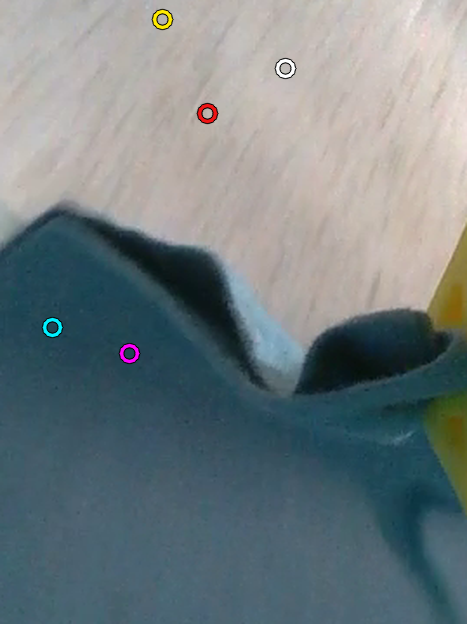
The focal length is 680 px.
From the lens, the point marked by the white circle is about 0.20m away.
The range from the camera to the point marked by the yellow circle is 0.18m.
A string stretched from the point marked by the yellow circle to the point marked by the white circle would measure 0.04m.
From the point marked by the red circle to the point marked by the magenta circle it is 0.07m.
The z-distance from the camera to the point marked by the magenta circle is 0.21m.
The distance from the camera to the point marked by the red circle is 0.19m.
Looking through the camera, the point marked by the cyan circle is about 0.21m away.
